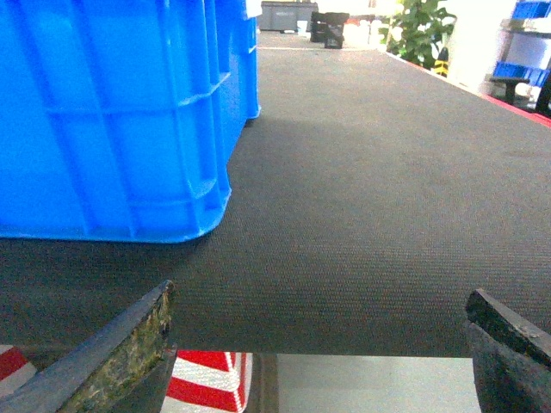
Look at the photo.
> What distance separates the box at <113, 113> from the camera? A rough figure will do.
Roughly 0.18 meters.
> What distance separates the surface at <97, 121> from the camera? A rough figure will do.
Roughly 0.18 meters.
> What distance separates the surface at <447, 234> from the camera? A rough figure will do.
Roughly 0.25 meters.
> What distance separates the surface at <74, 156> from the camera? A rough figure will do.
Roughly 0.20 meters.
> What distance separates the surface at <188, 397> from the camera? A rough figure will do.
Roughly 0.76 meters.
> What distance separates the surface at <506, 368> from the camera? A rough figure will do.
Roughly 0.08 meters.
